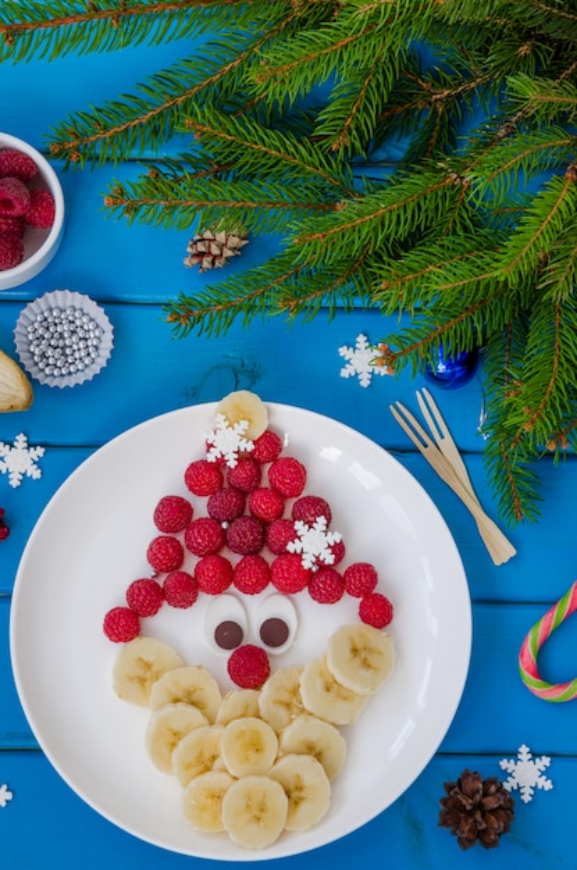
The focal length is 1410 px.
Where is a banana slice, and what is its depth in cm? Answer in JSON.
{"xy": [303, 790], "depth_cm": 71.7}
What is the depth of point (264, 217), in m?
0.688
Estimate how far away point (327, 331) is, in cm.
77.7
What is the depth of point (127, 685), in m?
0.733
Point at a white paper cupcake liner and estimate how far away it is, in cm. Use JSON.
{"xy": [63, 338], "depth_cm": 75.6}
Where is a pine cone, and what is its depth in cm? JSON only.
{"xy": [476, 810], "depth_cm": 73.6}
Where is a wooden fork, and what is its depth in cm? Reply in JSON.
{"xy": [451, 469], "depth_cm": 76.6}
